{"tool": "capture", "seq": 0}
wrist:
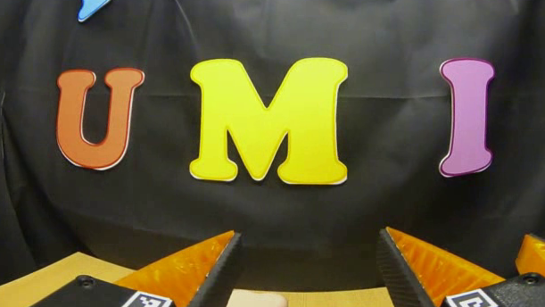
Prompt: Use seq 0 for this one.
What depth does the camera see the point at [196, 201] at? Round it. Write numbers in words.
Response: fifty-six centimetres

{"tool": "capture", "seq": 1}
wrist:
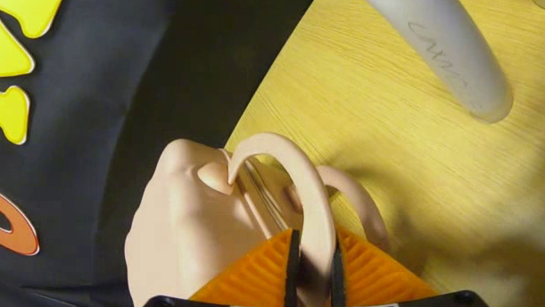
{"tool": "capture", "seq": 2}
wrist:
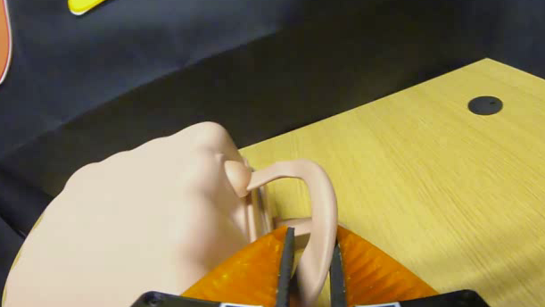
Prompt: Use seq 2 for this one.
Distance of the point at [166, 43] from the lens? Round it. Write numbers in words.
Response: thirty-two centimetres

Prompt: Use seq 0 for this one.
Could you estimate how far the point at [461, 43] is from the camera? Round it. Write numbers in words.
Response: forty-five centimetres

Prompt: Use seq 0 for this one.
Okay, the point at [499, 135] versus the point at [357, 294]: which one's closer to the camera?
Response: the point at [499, 135]

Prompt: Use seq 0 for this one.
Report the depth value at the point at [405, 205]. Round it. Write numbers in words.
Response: fifty-one centimetres

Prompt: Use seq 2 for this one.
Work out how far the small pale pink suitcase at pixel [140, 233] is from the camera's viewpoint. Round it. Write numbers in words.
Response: fourteen centimetres

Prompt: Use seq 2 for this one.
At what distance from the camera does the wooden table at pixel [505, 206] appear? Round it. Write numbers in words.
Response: nineteen centimetres

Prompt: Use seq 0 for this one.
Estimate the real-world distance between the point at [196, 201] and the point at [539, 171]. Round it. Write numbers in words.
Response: eighty centimetres

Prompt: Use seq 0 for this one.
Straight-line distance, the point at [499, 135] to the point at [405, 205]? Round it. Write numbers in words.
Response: twenty-eight centimetres

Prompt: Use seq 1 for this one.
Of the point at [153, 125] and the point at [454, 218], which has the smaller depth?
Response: the point at [454, 218]

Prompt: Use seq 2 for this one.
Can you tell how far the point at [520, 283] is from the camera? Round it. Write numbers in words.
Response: fourteen centimetres

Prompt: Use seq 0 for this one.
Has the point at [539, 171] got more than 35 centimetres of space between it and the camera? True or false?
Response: true

